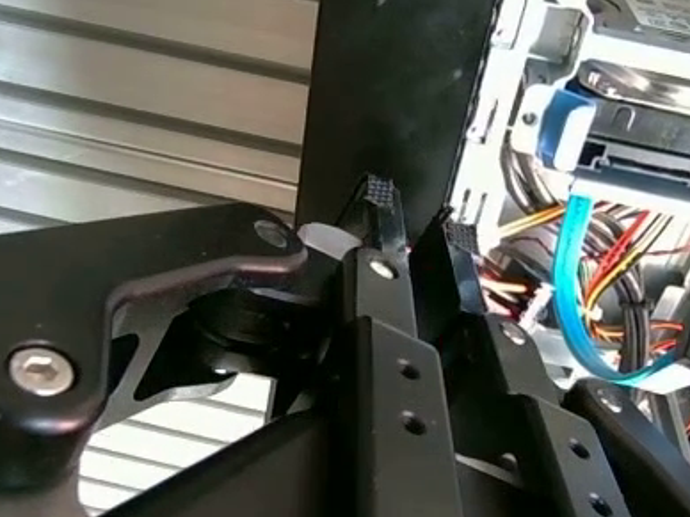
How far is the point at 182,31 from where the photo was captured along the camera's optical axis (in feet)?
1.110

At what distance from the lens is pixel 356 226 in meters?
0.147

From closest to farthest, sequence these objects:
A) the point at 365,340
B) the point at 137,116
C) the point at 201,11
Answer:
1. the point at 365,340
2. the point at 201,11
3. the point at 137,116

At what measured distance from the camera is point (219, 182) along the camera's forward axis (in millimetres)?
382

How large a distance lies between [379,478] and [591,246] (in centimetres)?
25.1

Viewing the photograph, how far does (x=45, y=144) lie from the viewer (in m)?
0.387

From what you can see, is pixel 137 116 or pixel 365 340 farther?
pixel 137 116

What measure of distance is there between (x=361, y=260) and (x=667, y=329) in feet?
0.960

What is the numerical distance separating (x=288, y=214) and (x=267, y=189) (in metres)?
0.019

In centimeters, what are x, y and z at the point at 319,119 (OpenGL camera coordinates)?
(-0.6, 3.1, -15.9)

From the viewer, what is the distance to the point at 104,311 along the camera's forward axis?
80 millimetres

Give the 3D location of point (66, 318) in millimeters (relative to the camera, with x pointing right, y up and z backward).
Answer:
(-30, -7, -77)

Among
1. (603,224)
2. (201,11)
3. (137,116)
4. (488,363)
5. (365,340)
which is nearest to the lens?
(365,340)

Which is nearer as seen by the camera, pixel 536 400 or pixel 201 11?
pixel 536 400

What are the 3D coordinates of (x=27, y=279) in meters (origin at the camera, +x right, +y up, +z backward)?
(-0.036, -0.002, -0.079)

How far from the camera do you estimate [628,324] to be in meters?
0.308

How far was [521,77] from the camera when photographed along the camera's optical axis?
0.544 ft

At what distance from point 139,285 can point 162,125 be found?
0.978ft

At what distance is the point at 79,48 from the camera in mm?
352

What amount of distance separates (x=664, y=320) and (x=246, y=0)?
257 mm

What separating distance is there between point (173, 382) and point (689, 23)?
7.36 inches

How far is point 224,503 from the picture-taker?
0.225 feet

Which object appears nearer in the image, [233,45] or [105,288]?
[105,288]
